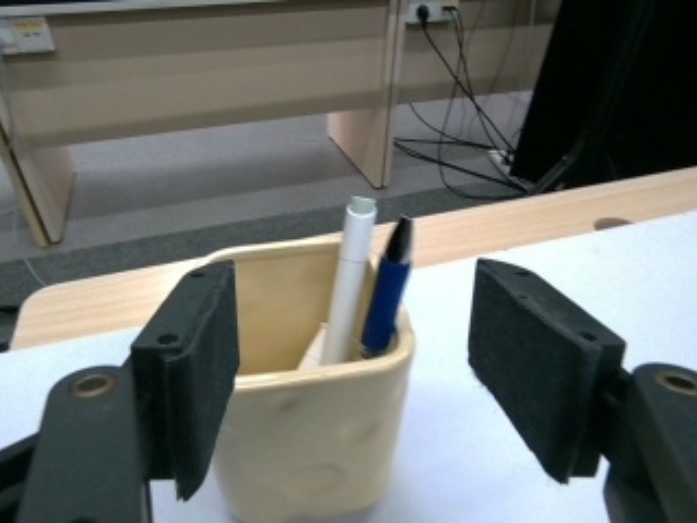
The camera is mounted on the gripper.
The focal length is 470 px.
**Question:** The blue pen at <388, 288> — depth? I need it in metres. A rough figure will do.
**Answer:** 0.17 metres

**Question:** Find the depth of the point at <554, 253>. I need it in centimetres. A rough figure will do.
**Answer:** 41 centimetres

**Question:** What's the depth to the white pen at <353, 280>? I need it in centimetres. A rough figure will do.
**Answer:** 20 centimetres

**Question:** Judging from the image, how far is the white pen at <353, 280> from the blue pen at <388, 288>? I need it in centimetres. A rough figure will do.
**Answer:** 4 centimetres

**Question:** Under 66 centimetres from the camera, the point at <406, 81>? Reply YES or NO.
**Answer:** NO

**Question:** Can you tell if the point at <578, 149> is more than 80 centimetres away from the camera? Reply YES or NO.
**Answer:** YES

